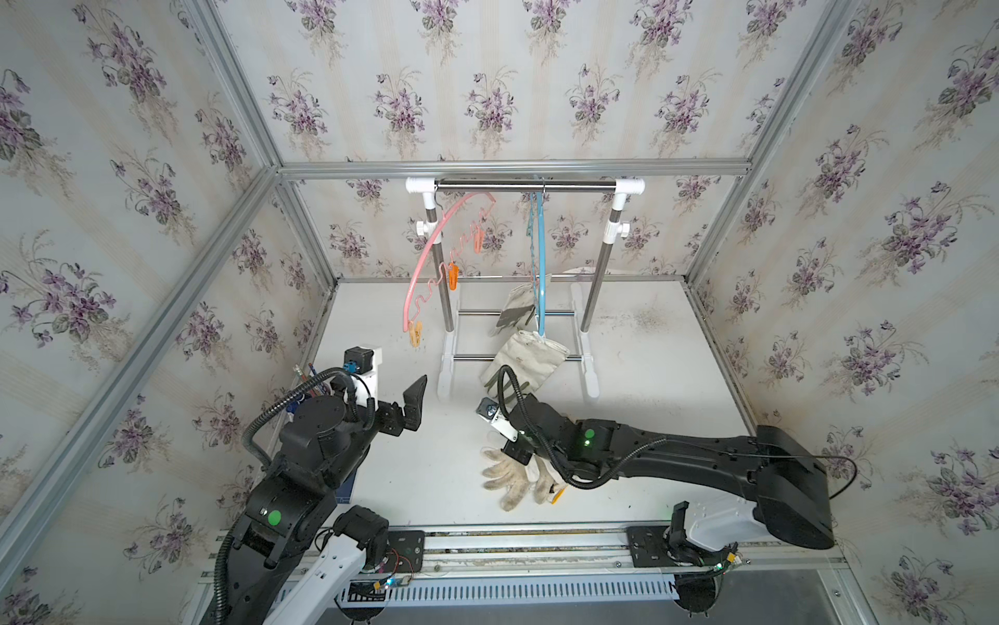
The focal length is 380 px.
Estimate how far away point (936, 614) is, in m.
0.598
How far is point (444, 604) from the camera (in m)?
0.699
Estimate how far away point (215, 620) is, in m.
0.394
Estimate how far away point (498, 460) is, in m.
0.853
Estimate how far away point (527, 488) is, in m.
0.809
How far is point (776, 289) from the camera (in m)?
0.922
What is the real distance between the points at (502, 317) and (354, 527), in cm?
54.7
